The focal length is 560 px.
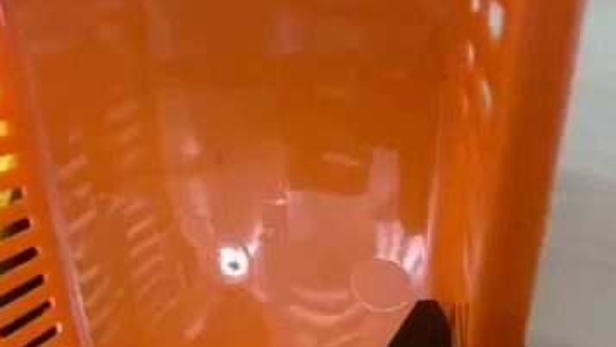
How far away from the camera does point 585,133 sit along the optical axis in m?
0.170

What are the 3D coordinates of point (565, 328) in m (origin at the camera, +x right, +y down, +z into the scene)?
(0.081, 0.048, 0.163)

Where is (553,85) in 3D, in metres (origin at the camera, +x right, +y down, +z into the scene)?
(0.020, -0.007, 0.043)

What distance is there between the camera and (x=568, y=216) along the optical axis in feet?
0.552

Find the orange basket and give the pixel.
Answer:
[235, 227]

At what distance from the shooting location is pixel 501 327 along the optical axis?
50mm

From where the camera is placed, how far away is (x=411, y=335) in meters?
0.083

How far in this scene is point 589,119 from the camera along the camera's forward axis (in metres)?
0.170

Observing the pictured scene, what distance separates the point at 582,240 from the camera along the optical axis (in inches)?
6.47

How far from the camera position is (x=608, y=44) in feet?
0.561

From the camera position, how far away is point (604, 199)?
0.163m
